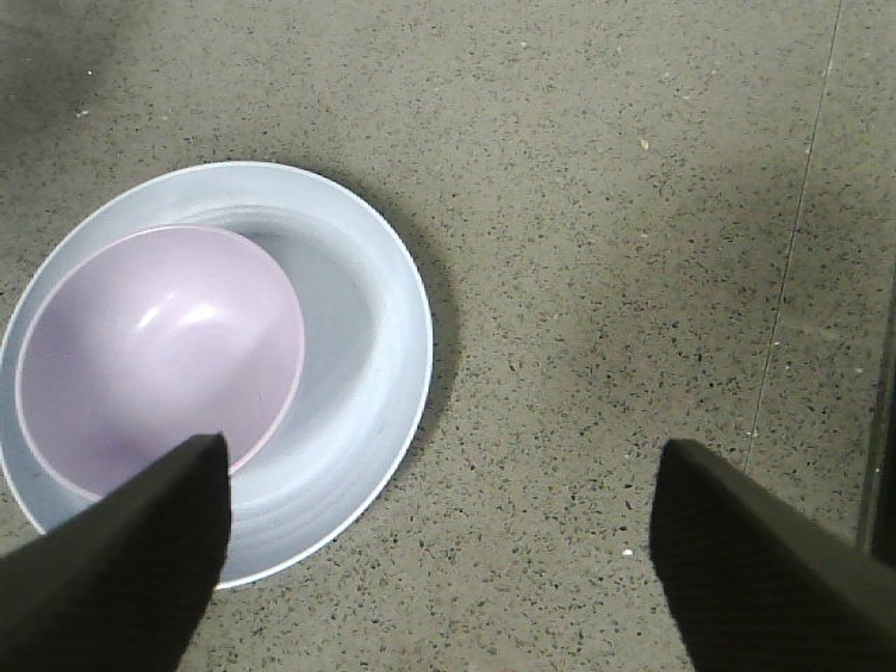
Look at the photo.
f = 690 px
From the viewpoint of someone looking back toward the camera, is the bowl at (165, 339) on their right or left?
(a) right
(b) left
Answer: (a)
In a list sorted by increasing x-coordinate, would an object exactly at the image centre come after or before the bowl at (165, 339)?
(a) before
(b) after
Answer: (b)
